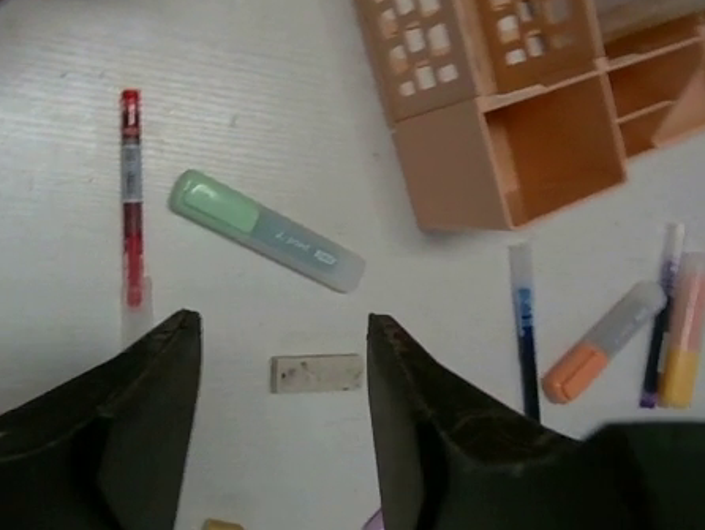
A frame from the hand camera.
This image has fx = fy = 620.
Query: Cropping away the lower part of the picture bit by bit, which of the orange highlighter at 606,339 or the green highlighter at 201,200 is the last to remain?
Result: The green highlighter.
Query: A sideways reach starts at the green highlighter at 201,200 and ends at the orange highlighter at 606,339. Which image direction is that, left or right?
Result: Right.
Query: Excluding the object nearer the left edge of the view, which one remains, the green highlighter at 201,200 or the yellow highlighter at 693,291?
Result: The yellow highlighter.
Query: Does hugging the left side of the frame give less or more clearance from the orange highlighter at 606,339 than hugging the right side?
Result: More.
